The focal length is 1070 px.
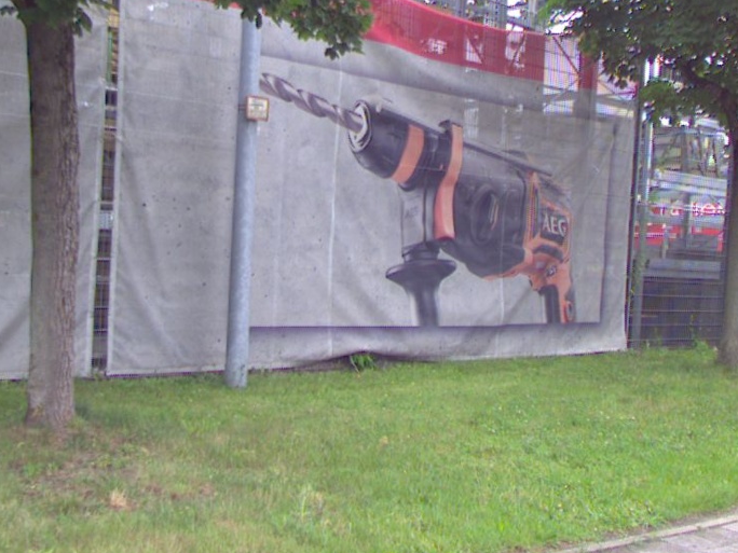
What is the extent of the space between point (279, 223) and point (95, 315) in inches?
79.1

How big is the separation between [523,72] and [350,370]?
425 cm

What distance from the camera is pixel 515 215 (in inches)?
510

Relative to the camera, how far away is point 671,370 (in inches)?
470

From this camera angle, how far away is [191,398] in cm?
864

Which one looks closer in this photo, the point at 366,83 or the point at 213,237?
the point at 213,237

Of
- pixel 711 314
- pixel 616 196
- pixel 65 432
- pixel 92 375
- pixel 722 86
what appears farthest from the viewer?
pixel 711 314

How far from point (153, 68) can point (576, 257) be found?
6.47 meters

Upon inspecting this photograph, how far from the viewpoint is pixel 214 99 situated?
9.94 meters

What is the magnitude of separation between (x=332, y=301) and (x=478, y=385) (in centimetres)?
179

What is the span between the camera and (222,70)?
32.7ft

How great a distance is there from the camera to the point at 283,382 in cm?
986

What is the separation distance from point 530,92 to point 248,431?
6.96m

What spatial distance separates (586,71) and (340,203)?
14.3ft

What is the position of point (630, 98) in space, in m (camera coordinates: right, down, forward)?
(3.42, -2.25, 14.37)

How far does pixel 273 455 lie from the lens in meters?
6.70

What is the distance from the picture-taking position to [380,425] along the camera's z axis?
7.86 metres

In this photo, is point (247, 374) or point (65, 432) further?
point (247, 374)

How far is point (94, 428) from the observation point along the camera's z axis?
669cm

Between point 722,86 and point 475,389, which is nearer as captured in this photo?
point 475,389

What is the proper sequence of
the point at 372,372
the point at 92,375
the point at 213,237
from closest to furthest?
the point at 92,375, the point at 213,237, the point at 372,372

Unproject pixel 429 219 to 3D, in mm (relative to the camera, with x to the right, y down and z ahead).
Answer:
(663, -612, 11972)

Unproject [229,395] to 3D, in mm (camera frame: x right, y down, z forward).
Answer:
(-1181, 957, 8895)
